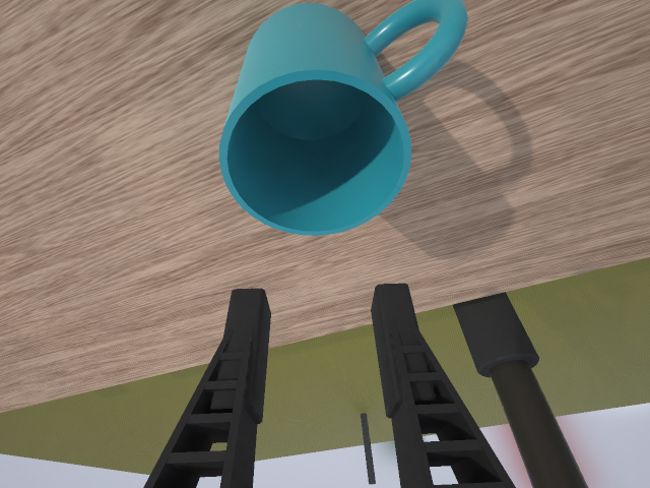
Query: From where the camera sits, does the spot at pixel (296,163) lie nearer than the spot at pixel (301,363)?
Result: yep
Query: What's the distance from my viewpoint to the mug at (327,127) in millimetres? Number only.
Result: 205
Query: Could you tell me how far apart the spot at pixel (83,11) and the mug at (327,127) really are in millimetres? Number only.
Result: 134
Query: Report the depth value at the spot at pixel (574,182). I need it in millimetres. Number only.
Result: 256
